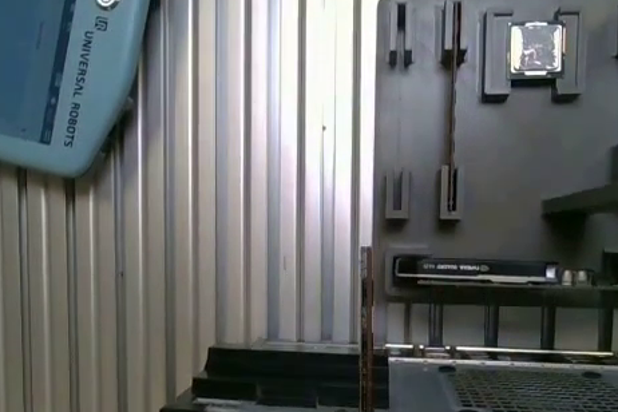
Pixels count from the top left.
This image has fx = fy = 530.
the processor chip width across (mm) = 35
distance camera to the processor chip (mm) = 343
